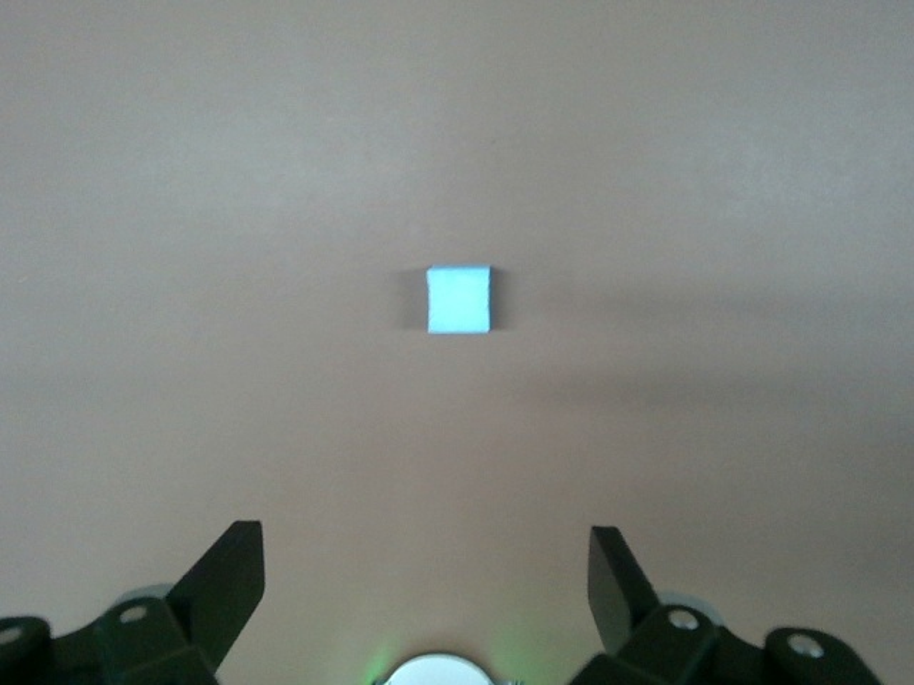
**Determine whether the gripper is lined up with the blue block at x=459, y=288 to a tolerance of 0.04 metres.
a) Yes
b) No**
b) No

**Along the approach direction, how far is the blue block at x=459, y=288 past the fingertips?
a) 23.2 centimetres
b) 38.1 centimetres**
b) 38.1 centimetres

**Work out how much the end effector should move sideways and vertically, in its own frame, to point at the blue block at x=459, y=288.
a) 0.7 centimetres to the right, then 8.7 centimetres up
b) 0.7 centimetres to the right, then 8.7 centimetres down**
a) 0.7 centimetres to the right, then 8.7 centimetres up

